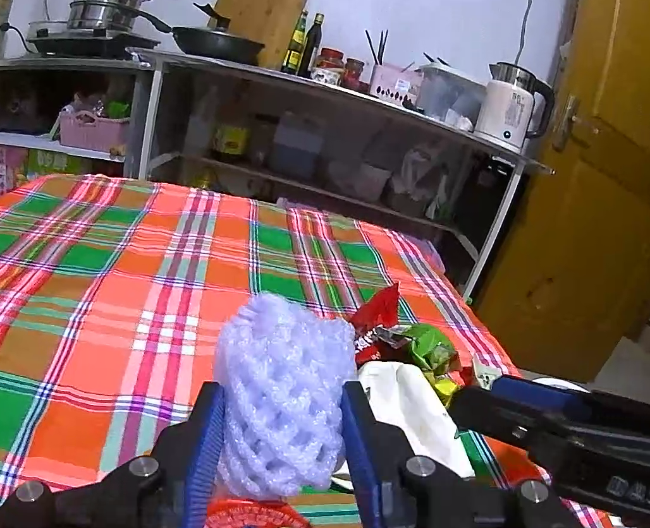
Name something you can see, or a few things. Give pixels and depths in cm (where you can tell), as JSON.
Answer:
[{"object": "plaid tablecloth", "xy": [36, 355], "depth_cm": 19.3}, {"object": "kettle", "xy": [510, 109], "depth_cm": 89.2}, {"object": "yellow door", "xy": [624, 134]}, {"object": "white foam fruit net", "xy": [282, 355]}]

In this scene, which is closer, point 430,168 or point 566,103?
point 566,103

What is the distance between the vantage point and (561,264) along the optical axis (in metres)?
1.199

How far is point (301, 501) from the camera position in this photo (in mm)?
175

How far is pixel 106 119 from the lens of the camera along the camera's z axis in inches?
34.49

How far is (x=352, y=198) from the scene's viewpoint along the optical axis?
4.176 feet

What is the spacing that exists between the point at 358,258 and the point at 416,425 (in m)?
0.292

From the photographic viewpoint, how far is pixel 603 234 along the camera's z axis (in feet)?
3.769

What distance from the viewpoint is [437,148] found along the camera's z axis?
3.767ft

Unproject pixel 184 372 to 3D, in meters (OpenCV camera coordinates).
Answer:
(-0.089, 0.069, 0.230)

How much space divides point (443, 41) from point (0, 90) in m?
1.574

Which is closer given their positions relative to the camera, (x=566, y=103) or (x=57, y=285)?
(x=57, y=285)

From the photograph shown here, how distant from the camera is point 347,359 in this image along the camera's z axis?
0.121 m

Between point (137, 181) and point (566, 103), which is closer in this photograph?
point (137, 181)

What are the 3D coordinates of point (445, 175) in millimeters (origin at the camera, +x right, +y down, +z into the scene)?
(411, -301, 1255)

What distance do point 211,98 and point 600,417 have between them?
128.1cm

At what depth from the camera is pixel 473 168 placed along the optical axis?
1363mm

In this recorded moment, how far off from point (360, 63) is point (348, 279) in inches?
42.20
